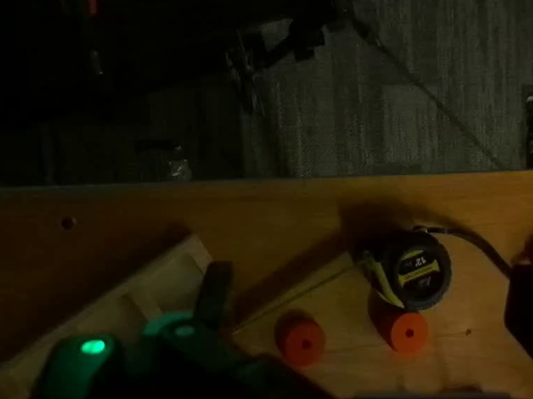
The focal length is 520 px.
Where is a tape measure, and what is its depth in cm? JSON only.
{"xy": [406, 264], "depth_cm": 40.2}
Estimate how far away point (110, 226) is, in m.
0.372
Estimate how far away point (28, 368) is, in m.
0.355
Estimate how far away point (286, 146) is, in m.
1.358
